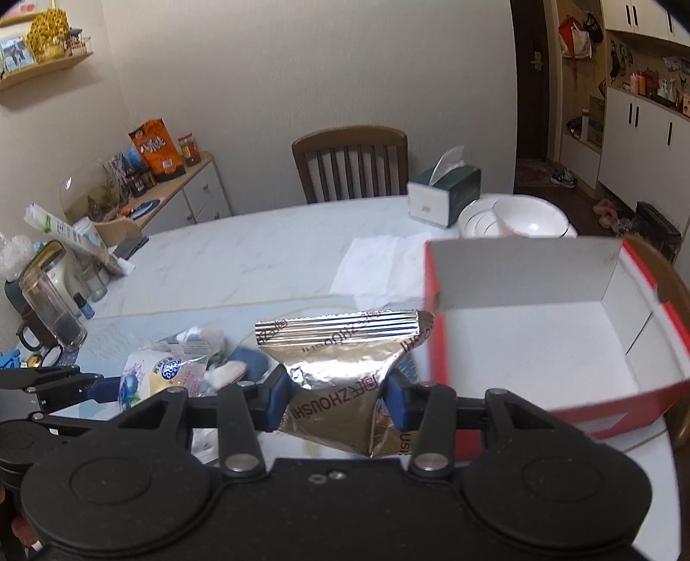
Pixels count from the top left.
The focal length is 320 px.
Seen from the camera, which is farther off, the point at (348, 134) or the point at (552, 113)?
Of the point at (348, 134) and the point at (552, 113), the one with the larger depth is the point at (552, 113).
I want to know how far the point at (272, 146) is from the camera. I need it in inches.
The point at (272, 146) sits 46.9 in from the camera.
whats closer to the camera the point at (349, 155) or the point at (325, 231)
In the comparison between the point at (349, 155) and the point at (325, 231), the closer to the camera is the point at (325, 231).
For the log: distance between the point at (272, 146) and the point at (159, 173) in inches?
The point at (272, 146) and the point at (159, 173) sit about 18.5 in from each other.
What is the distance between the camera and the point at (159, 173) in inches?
The image puts the point at (159, 173) at a depth of 41.4 in.
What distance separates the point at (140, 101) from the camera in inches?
From the lens, the point at (140, 101) is about 39.7 in away.
